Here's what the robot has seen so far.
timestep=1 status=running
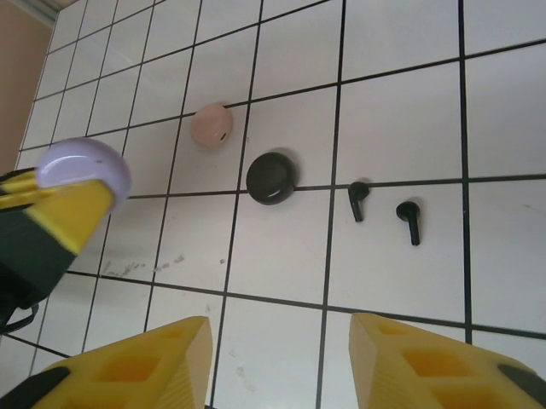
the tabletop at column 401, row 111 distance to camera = 27.5 centimetres
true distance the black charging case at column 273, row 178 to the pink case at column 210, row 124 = 10.6 centimetres
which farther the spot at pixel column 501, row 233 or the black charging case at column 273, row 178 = the black charging case at column 273, row 178
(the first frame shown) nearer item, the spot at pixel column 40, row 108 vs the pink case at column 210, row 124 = the pink case at column 210, row 124
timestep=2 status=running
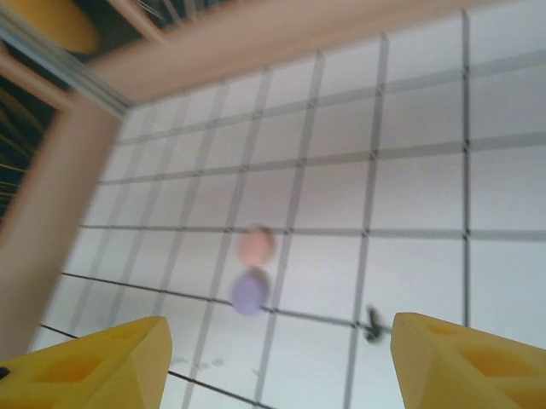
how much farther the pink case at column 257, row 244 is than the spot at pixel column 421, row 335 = 35.4 centimetres
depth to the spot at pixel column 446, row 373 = 6.4 centimetres
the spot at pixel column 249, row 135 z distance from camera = 54.5 centimetres
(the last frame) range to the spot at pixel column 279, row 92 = 54.8 centimetres
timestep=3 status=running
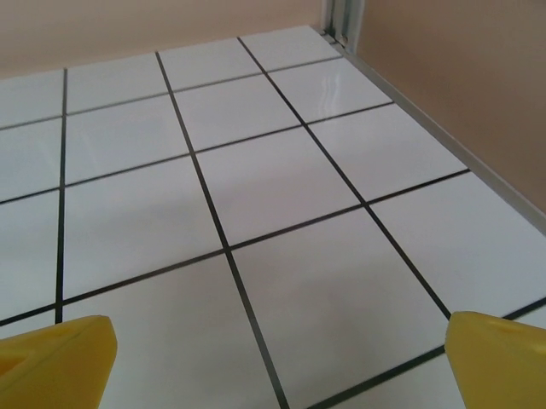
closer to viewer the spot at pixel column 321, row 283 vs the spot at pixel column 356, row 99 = the spot at pixel column 321, row 283
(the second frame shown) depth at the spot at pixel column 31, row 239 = 68.1 centimetres
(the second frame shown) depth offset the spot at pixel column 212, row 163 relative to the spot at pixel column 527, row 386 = 50.9 centimetres
